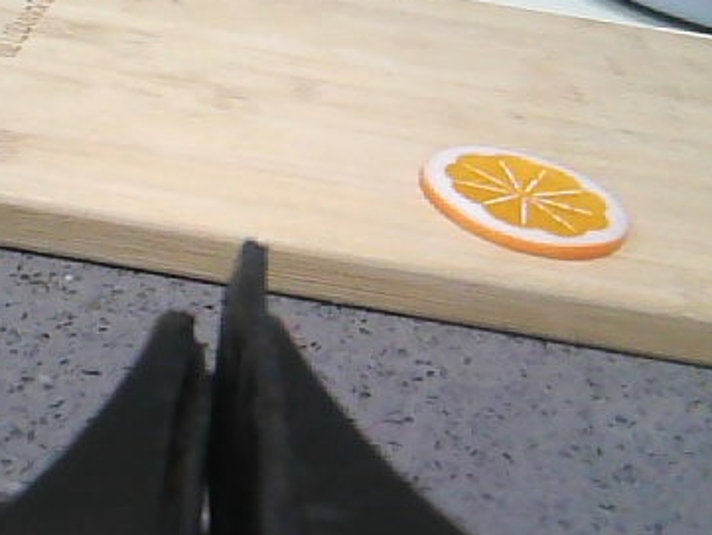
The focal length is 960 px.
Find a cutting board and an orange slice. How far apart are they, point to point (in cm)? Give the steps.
Cutting board: at (133, 107), depth ≈ 30.6 cm
Orange slice: at (523, 202), depth ≈ 27.7 cm
Difference in the image plane ≈ 11.8 cm
Depth difference = 30.6 - 27.7 = 2.9 cm
Total distance = √(difference in the image plane² + depth difference²) = √(11.8² + 2.9²) = 12.2 cm
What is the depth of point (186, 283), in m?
0.254
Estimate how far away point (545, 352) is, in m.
0.250
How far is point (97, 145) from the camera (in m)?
0.281
